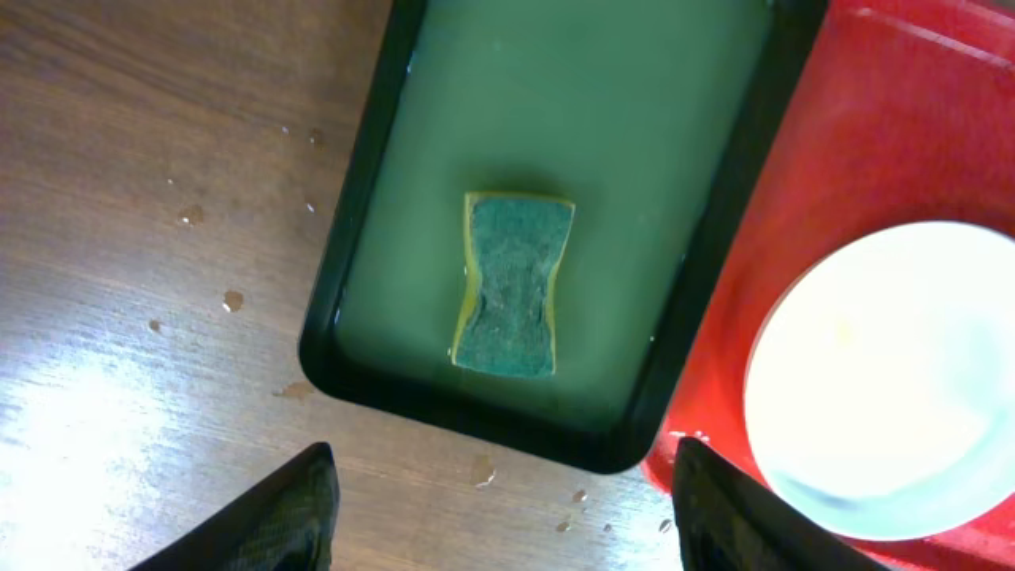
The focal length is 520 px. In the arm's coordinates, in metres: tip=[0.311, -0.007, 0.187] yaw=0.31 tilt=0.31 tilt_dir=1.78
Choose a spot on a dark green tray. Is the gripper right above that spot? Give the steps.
Dark green tray: pixel (600, 451)
Going straight down, the gripper lands at: (496, 302)
Offset right in the image ~ 0.058 m
Offset up in the image ~ -0.087 m
Image right, in the arm's axes = (cos(yaw), sin(yaw)) = (cos(0.31), sin(0.31)) = (0.952, 0.305)
Image up, in the arm's axes = (-sin(yaw), cos(yaw)) = (-0.305, 0.952)
Move = offset right * image right + offset up * image up = 0.058 * (0.952, 0.305) + (-0.087) * (-0.305, 0.952) = (0.082, -0.065) m
New position = tip + move = (0.311, -0.007) + (0.082, -0.065) = (0.393, -0.072) m
Length of the move = sqrt(0.082**2 + (-0.065)**2) = 0.105 m
Lined up (within 0.02 m)? 0.105 >= 0.02, so no
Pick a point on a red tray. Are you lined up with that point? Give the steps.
Red tray: pixel (893, 156)
Going straight down, the gripper lands at: (496, 302)
Offset right in the image ~ 0.222 m
Offset up in the image ~ 0.079 m
Image right, in the arm's axes = (cos(yaw), sin(yaw)) = (cos(0.31), sin(0.31)) = (0.952, 0.305)
Image up, in the arm's axes = (-sin(yaw), cos(yaw)) = (-0.305, 0.952)
Move = offset right * image right + offset up * image up = 0.222 * (0.952, 0.305) + 0.079 * (-0.305, 0.952) = (0.187, 0.143) m
New position = tip + move = (0.311, -0.007) + (0.187, 0.143) = (0.498, 0.136) m
Length of the move = sqrt(0.187**2 + 0.143**2) = 0.235 m
Lined up (within 0.02 m)? 0.235 >= 0.02, so no
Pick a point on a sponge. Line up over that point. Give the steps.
Sponge: pixel (516, 222)
Going straight down, the gripper lands at: (496, 302)
Offset right in the image ~ 0.009 m
Offset up in the image ~ 0.041 m
Image right, in the arm's axes = (cos(yaw), sin(yaw)) = (cos(0.31), sin(0.31)) = (0.952, 0.305)
Image up, in the arm's axes = (-sin(yaw), cos(yaw)) = (-0.305, 0.952)
Move = offset right * image right + offset up * image up = 0.009 * (0.952, 0.305) + 0.041 * (-0.305, 0.952) = (-0.004, 0.042) m
New position = tip + move = (0.311, -0.007) + (-0.004, 0.042) = (0.307, 0.035) m
Length of the move = sqrt((-0.004)**2 + 0.042**2) = 0.042 m
Already lined up (within 0.02 m)? 0.042 >= 0.02, so no
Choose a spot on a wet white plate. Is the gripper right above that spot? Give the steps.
Wet white plate: pixel (879, 402)
Going straight down, the gripper lands at: (496, 302)
Offset right in the image ~ 0.230 m
Offset up in the image ~ -0.065 m
Image right, in the arm's axes = (cos(yaw), sin(yaw)) = (cos(0.31), sin(0.31)) = (0.952, 0.305)
Image up, in the arm's axes = (-sin(yaw), cos(yaw)) = (-0.305, 0.952)
Move = offset right * image right + offset up * image up = 0.230 * (0.952, 0.305) + (-0.065) * (-0.305, 0.952) = (0.239, 0.008) m
New position = tip + move = (0.311, -0.007) + (0.239, 0.008) = (0.550, 0.001) m
Length of the move = sqrt(0.239**2 + 0.008**2) = 0.239 m
Lined up (within 0.02 m)? 0.239 >= 0.02, so no
